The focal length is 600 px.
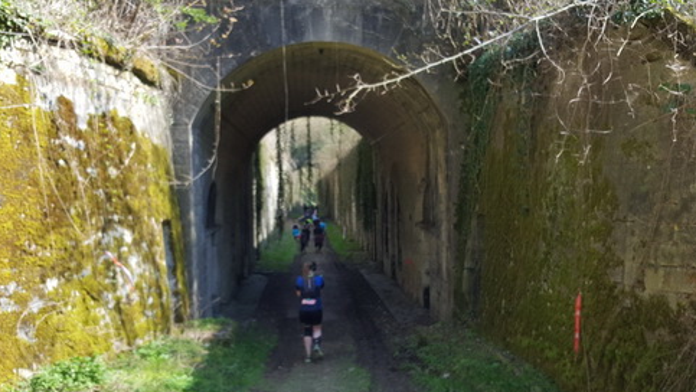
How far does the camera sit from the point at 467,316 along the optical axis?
9582mm

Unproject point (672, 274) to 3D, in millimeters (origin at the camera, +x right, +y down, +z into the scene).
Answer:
(2880, 698, 5331)

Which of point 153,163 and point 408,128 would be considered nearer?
point 153,163

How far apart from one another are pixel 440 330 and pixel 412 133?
4.58m

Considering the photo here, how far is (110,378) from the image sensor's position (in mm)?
6498

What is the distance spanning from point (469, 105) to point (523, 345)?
13.7 ft

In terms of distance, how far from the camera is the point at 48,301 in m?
6.29

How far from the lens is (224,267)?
13594mm

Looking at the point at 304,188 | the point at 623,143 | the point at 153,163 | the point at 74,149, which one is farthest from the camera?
the point at 304,188

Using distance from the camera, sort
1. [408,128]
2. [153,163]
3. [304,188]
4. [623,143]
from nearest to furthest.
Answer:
[623,143]
[153,163]
[408,128]
[304,188]

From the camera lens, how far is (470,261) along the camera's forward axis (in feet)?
31.6

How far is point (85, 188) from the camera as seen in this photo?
711cm

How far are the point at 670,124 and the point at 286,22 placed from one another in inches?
245

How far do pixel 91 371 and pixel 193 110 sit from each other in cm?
475

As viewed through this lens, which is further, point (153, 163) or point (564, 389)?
point (153, 163)

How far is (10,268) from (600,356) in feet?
19.0

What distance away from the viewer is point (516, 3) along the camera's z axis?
8507mm

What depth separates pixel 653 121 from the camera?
5.54 meters

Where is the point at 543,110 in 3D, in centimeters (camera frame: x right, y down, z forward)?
(238, -104, 729)

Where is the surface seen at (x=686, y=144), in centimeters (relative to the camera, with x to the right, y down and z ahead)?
(298, -45, 529)

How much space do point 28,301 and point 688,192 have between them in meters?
6.36

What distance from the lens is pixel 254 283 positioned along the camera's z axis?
17.0 m

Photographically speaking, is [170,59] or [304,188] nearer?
[170,59]
